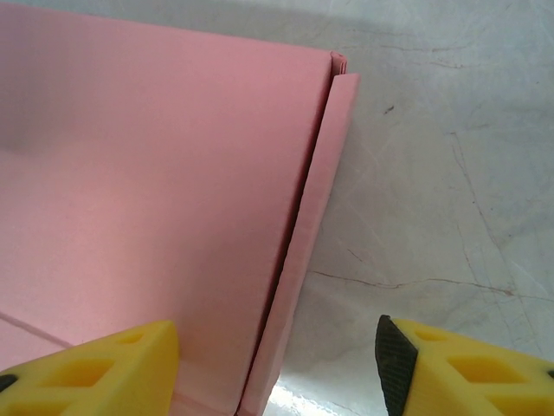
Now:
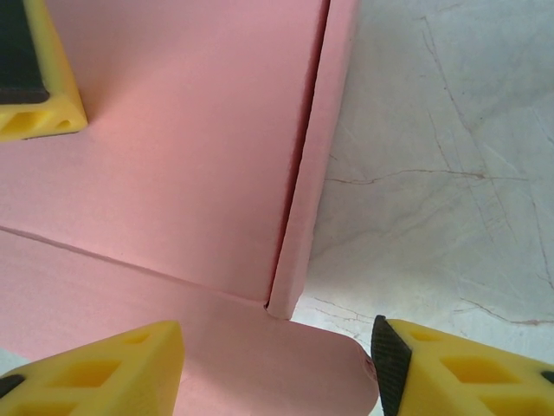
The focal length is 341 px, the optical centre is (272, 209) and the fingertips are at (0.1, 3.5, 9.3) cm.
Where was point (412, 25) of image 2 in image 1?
[442, 139]
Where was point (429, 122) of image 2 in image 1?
[457, 234]
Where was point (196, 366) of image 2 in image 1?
out of view
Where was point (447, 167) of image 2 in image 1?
[474, 280]
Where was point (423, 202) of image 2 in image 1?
[450, 313]
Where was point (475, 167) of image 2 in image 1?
[503, 283]
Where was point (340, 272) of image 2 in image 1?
[359, 377]
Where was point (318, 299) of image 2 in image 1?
[335, 403]
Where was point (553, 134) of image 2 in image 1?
out of view
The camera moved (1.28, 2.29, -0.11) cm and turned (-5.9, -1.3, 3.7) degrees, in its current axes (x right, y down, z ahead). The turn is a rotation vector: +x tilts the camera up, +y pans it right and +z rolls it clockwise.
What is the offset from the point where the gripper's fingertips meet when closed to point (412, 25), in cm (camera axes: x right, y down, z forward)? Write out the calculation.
Match in image 1: (442, 139)
Lens distortion: small
With the camera's turn undone = (442, 139) rotated by (5.9, 1.3, -3.7) degrees = (451, 89)
Disparity in y = 89 - 25 = 64 px
Pixels from centre = 89 - 209 = -120 px
Depth = (focal length * move down - pixels from centre * move ahead) / disparity = (341 * 2.29 - (-120) * (-0.11)) / 64 = (780.89 - 13.2) / 64 = 767.69 / 64 = 12.0 cm
Right of the camera = (x - centre x) * depth / focal length = (412 - 272) * 12.0 / 341 = 4.9 cm
Down from the camera = (y - centre y) * depth / focal length = (25 - 209) * 12.0 / 341 = -6.5 cm
Offset = (right, down, depth) - fingertips = (4.9, -6.5, 12.0) - (0.1, 3.5, 9.3) = (4.8, -10.0, 2.7) cm
Is that point where the fingertips would close? no
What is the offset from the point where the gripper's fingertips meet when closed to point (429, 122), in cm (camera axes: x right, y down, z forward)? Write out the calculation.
Match in image 1: (457, 234)
Lens distortion: small
With the camera's turn undone = (457, 234) rotated by (5.9, 1.3, -3.7) degrees = (467, 187)
Disparity in y = 187 - 122 = 65 px
Pixels from centre = 187 - 209 = -22 px
Depth = (focal length * move down - pixels from centre * move ahead) / disparity = (341 * 2.29 - (-22) * (-0.11)) / 65 = (780.89 - 2.42) / 65 = 778.47 / 65 = 12.0 cm
Right of the camera = (x - centre x) * depth / focal length = (429 - 272) * 12.0 / 341 = 5.5 cm
Down from the camera = (y - centre y) * depth / focal length = (122 - 209) * 12.0 / 341 = -3.1 cm
Offset = (right, down, depth) - fingertips = (5.5, -3.1, 12.0) - (0.1, 3.5, 9.3) = (5.4, -6.6, 2.7) cm
Is that point where the fingertips would close? no
